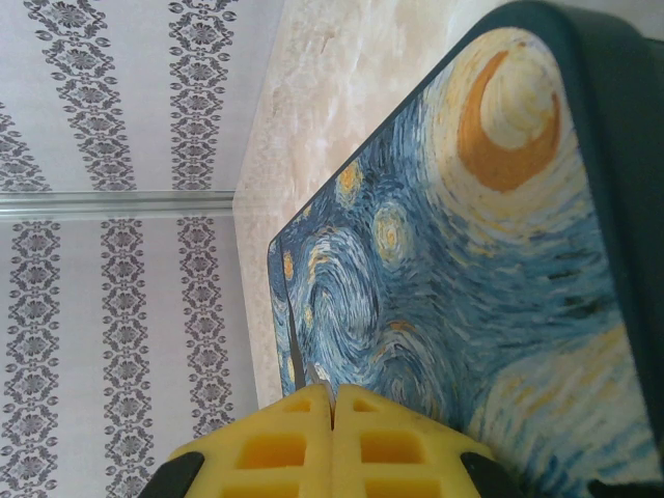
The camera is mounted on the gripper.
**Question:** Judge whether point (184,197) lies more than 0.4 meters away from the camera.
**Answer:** yes

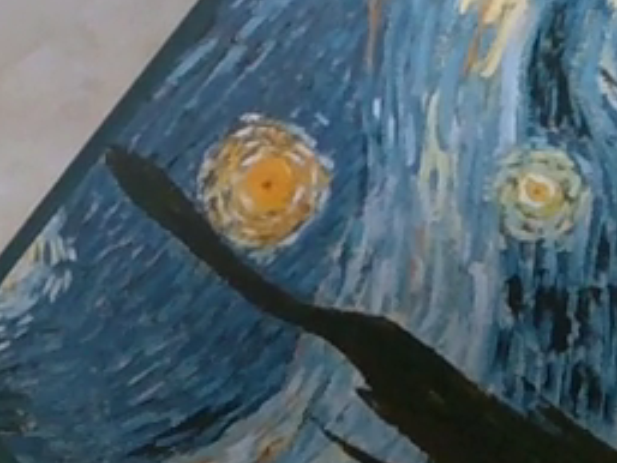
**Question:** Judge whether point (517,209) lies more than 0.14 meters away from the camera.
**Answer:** no

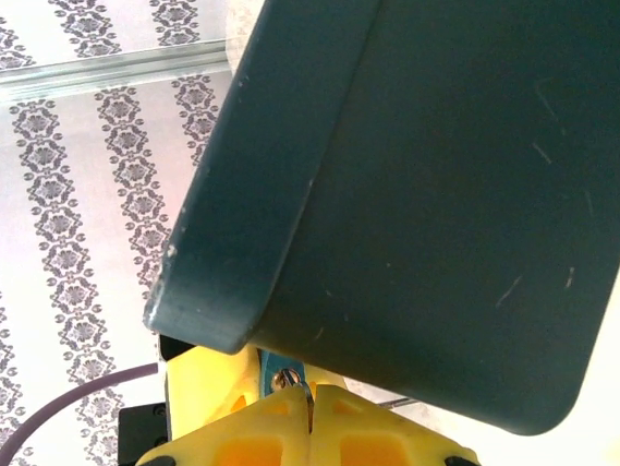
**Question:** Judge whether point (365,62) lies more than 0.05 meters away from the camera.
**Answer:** yes

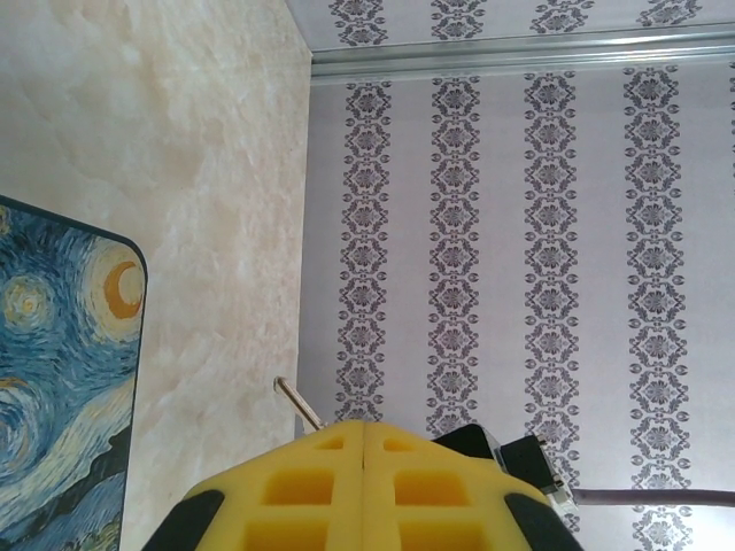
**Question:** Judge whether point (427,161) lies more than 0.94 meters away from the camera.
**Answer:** no

